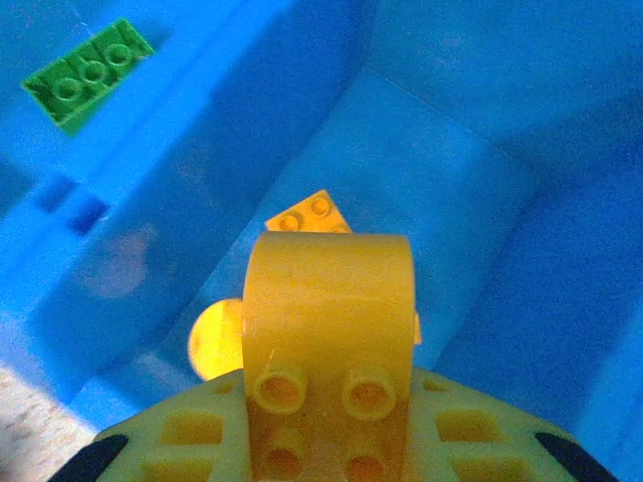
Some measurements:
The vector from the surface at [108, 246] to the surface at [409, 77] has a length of one hundred eighty-six millimetres.
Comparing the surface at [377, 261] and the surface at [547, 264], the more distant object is the surface at [547, 264].
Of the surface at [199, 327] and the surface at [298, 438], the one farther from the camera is the surface at [199, 327].
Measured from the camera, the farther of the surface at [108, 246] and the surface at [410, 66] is the surface at [410, 66].
